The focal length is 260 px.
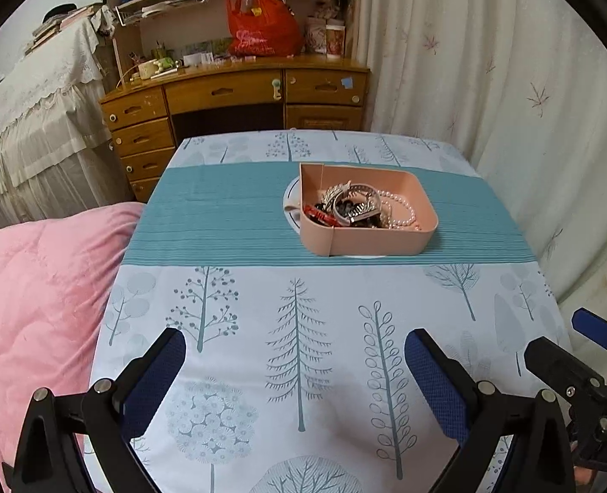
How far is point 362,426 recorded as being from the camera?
0.623 ft

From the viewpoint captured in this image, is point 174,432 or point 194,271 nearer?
point 174,432

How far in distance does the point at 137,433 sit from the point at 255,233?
28.9cm

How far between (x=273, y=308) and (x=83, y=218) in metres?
0.649

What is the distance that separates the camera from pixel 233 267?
11.78 inches

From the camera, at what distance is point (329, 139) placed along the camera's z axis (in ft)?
1.681

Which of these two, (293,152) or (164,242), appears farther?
(293,152)

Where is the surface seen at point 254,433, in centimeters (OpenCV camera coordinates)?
(-4.1, 16.4, 18.3)

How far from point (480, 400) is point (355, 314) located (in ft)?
0.682

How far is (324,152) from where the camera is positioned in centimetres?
47.3

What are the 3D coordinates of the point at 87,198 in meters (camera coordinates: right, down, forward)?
(-1.116, -0.266, 0.990)

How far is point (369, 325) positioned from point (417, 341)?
165 millimetres

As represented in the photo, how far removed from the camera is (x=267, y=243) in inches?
12.74

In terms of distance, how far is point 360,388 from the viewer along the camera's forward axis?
0.700 feet

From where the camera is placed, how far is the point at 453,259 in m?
0.316

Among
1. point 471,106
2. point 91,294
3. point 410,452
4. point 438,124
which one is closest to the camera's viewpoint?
point 410,452

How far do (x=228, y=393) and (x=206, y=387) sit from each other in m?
0.022

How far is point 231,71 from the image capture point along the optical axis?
0.815 metres

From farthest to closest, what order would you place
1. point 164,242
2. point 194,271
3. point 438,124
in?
point 438,124 → point 164,242 → point 194,271

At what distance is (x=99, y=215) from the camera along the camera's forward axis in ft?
1.731

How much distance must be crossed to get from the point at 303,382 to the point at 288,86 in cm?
101.9

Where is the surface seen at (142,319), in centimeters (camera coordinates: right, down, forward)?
(-18.2, 8.2, 24.6)

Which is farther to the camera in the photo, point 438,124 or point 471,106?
point 438,124
